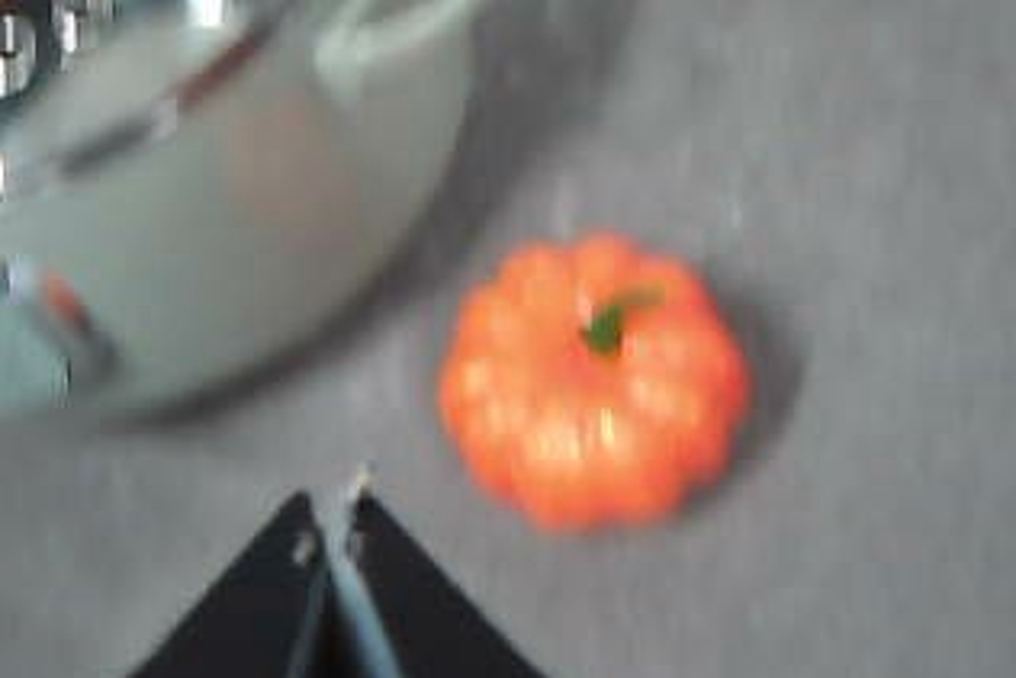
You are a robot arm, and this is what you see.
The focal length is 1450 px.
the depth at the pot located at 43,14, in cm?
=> 54.3 centimeters
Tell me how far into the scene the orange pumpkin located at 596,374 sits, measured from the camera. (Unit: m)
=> 0.381 meters
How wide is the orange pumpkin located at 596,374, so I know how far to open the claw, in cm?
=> 7.9 centimeters
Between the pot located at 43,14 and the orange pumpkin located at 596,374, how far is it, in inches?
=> 10.6 inches
